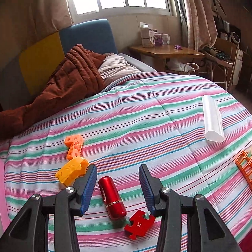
**Please compute the straight-line distance between the striped bedspread near (x=139, y=120) and the red tube near (x=112, y=198). I need it in inches.**
~7.1 inches.

**Measure the straight-line distance from point (x=164, y=209) to point (x=34, y=140). I need it in inches.**
~14.4 inches.

**Range to the red tube near (x=112, y=198) (inches)?**
~5.8 inches.

**Depth to the striped bedspread near (x=139, y=120), please. I need it in inches.**
~10.8 inches.

**What's the range from the camera to point (x=34, y=140) (inches)?**
~10.9 inches.

**Let me check the distance from point (x=193, y=167) to point (x=67, y=56). I need it in inches.**
~24.5 inches.

**Tell me the distance between the camera and point (x=158, y=228). I need it in inches.**
~4.7 inches.

